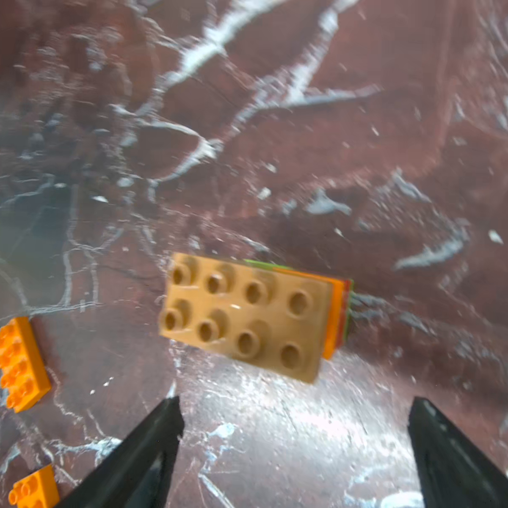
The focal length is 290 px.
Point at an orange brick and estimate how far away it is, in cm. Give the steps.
Position in the image: (18, 360)
Edges: (5, 325), (32, 406)
Span in the image = sqrt((32 - 5)^2 + (406 - 325)^2) = 85 px
Physical span ≈ 6.5 cm
Distance from the camera = focal length * physical span / span in the image = 290 * 6.5 / 85 = 22.2 cm
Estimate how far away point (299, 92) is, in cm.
17.6
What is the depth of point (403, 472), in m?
0.143
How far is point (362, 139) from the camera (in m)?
0.161
